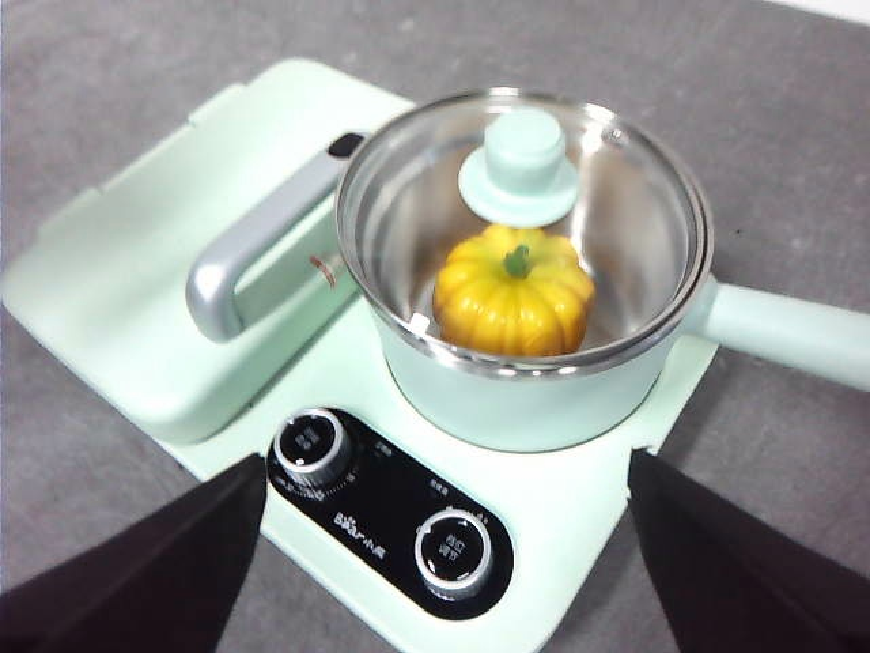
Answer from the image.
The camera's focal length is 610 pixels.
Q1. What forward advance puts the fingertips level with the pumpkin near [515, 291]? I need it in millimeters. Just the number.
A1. 172

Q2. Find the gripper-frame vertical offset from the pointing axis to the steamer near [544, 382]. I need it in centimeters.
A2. 3.3 down

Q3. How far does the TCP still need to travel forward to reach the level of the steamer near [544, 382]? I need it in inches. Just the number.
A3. 4.1

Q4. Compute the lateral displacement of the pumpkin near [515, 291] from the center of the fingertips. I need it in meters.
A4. 0.033 right

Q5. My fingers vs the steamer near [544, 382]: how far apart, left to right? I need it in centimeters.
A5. 3.7 right

